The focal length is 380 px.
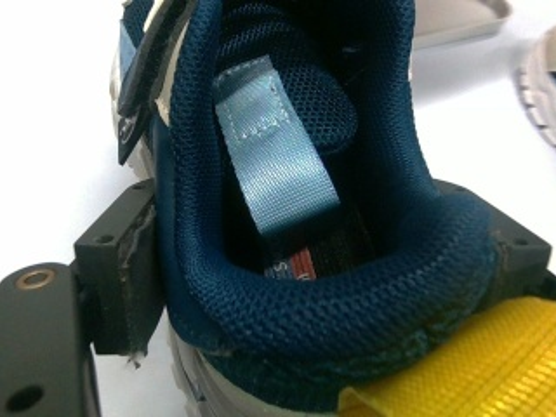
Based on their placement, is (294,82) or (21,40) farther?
(21,40)

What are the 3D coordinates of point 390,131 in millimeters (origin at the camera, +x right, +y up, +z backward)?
(25, 17, -85)

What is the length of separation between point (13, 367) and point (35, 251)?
0.546 feet

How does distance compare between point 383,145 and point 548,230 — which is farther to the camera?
point 548,230

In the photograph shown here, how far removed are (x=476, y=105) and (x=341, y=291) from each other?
273mm

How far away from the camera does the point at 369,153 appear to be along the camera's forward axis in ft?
0.289

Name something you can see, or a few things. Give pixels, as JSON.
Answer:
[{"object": "navy mesh collar", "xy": [320, 294]}]

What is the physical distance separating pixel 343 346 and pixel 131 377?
0.490 ft

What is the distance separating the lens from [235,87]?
8.6 cm

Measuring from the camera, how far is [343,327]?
2.28 inches

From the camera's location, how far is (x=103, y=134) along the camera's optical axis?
0.230 meters

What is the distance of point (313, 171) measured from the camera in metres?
0.081

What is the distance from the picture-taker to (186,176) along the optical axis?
2.94 inches

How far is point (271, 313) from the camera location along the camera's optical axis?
61mm

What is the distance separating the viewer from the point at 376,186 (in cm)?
8.7

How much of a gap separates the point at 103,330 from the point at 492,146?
271 mm

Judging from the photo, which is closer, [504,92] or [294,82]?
[294,82]

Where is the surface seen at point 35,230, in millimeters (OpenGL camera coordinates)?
(-130, -12, -198)
